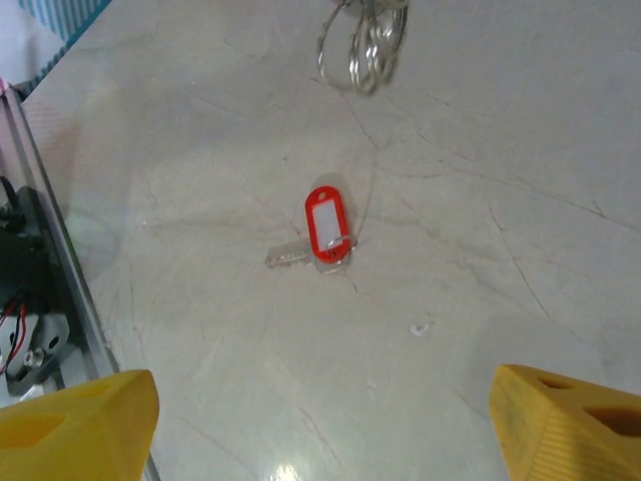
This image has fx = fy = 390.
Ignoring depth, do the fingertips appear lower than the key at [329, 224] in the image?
yes
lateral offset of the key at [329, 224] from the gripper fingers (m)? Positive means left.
-0.005
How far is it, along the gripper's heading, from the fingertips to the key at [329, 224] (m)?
0.136
